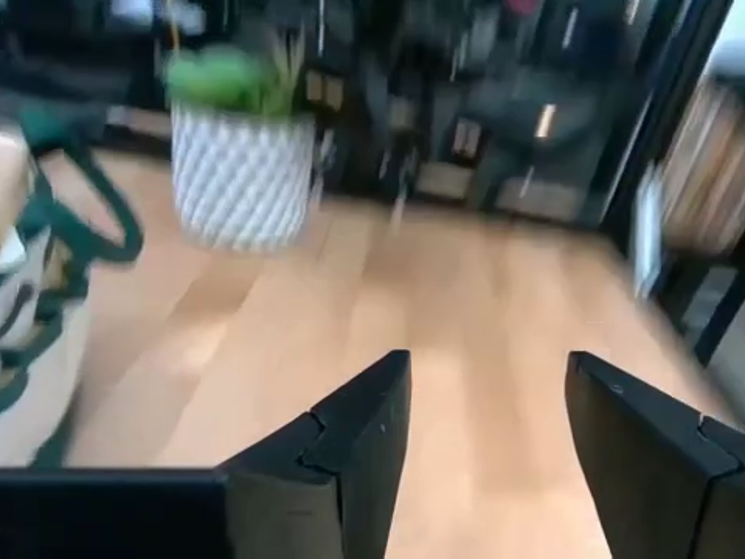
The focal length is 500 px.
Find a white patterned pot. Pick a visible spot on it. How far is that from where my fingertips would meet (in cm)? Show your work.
Where the fingertips would meet: at (487, 372), depth: about 11.0 cm
White patterned pot: at (241, 156), depth: about 45.6 cm
Forward = object depth - fingertip depth = 45.6 - 11.0 = 34.6 cm
Right of the fingertips: about -19.2 cm
Down from the fingertips: about -13.6 cm
Total distance = sqrt(forward^2 + right^2 + down^2) = sqrt(34.6^2 + (-19.2)^2 + (-13.6)^2) = 41.8 cm
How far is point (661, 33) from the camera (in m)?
0.610
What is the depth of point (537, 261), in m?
0.659
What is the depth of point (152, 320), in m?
0.386
